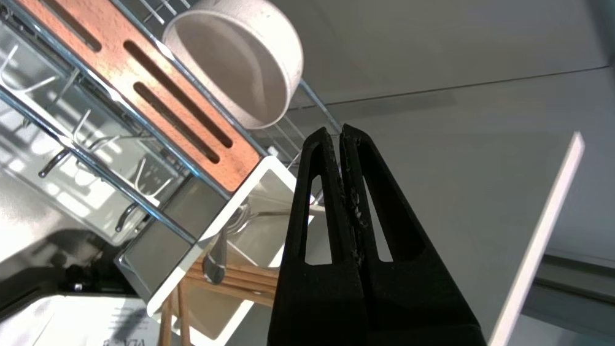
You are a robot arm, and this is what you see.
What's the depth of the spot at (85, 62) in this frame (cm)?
26.7 cm

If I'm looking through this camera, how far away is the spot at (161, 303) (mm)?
307 mm

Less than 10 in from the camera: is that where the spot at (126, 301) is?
no

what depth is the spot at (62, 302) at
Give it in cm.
53.9 cm

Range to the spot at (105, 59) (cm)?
27.2 cm

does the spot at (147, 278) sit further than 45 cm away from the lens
no

